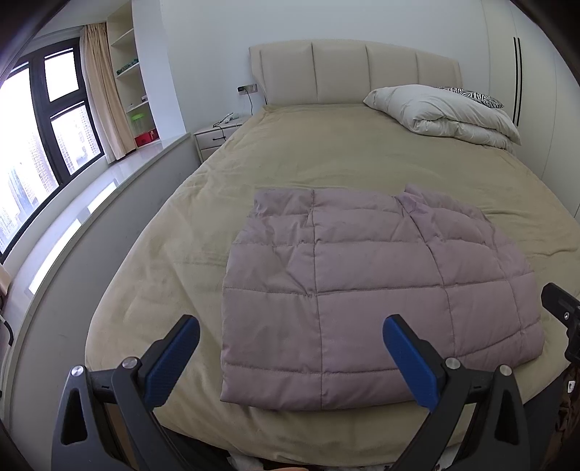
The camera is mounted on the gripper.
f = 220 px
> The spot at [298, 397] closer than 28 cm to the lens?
Yes.
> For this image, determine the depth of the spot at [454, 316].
The depth is 17.7 cm.
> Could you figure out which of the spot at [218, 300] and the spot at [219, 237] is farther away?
The spot at [219, 237], I'd say.
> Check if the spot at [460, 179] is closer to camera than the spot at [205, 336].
No.
